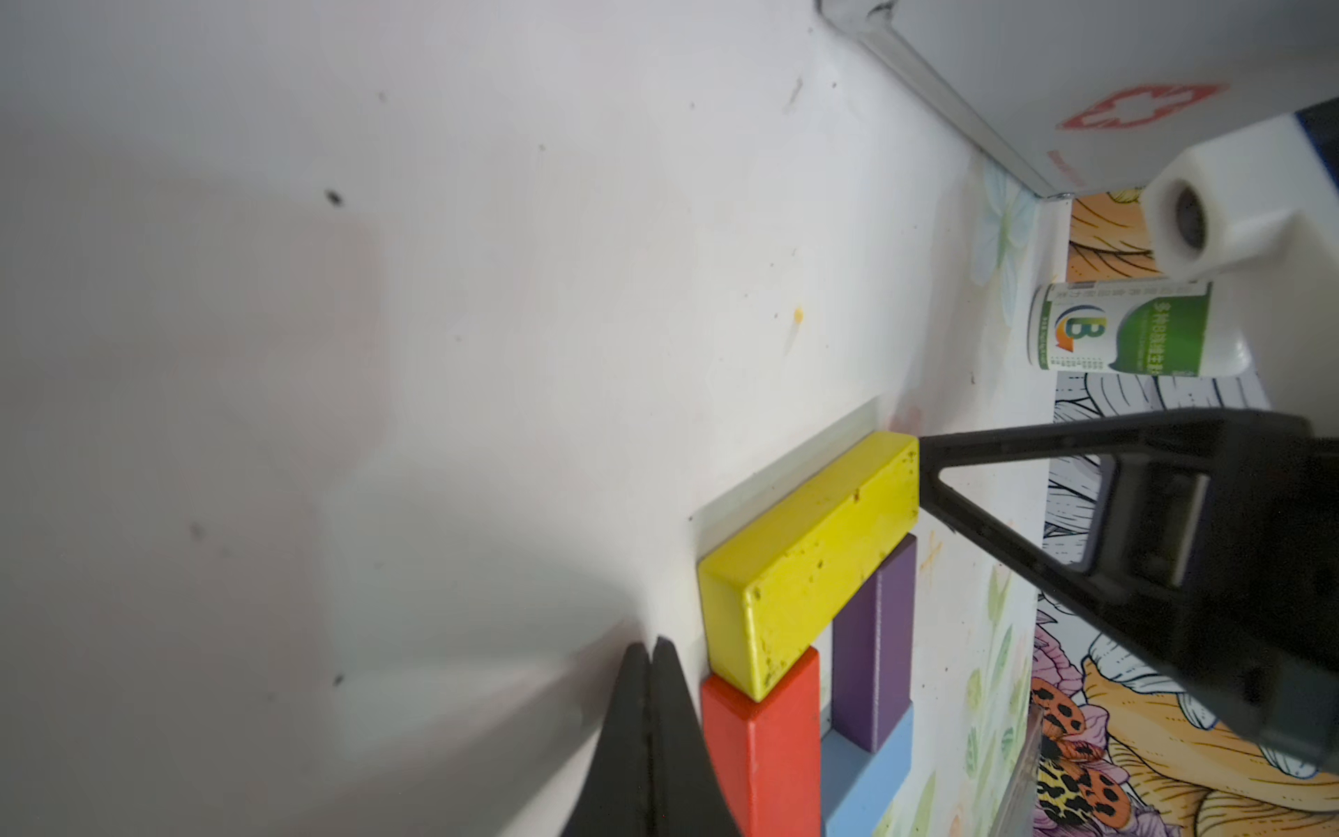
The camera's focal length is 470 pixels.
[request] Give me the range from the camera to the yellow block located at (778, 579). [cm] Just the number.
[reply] 10.4
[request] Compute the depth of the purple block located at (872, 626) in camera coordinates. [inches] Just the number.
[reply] 5.7
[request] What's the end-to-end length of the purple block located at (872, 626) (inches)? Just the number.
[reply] 2.3
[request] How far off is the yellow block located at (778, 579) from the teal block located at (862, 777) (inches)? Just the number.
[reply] 3.8
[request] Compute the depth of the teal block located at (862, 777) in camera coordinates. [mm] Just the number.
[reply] 149
